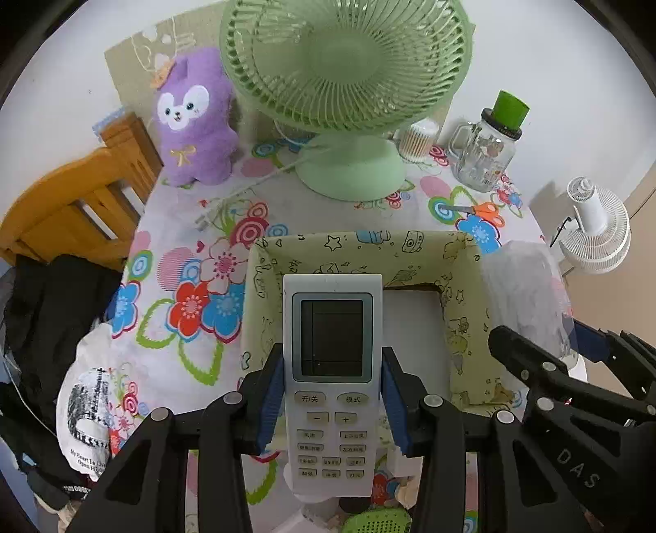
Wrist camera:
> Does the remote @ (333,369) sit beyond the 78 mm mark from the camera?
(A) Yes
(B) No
(A)
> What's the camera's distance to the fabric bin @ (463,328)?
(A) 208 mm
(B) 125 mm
(A)
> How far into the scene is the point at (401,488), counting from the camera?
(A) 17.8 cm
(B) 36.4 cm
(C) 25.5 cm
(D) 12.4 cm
(A)
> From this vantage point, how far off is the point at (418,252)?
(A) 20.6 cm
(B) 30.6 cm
(A)
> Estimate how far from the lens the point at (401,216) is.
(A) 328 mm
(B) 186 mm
(A)
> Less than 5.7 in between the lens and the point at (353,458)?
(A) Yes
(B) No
(A)
